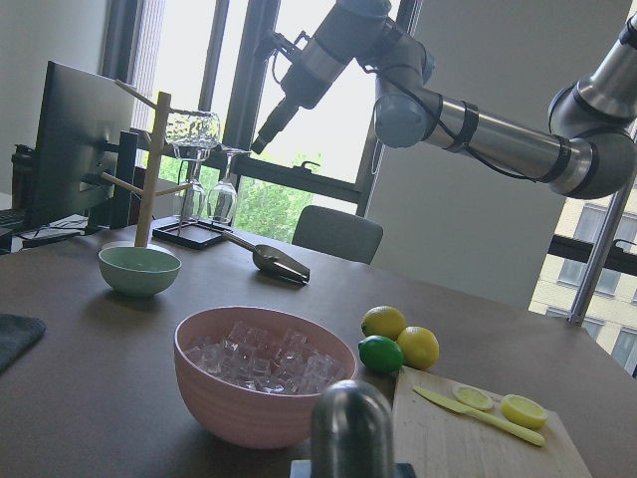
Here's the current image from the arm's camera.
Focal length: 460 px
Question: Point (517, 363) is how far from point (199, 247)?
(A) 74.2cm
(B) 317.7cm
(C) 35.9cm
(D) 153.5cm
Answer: A

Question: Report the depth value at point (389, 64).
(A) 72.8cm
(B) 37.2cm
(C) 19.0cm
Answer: A

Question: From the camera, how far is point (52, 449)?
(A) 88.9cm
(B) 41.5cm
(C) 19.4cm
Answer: B

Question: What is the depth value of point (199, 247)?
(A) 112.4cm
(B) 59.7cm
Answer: A

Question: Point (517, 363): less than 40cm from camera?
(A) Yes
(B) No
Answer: B

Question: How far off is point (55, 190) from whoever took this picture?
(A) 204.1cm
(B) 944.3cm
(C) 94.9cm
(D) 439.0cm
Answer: C

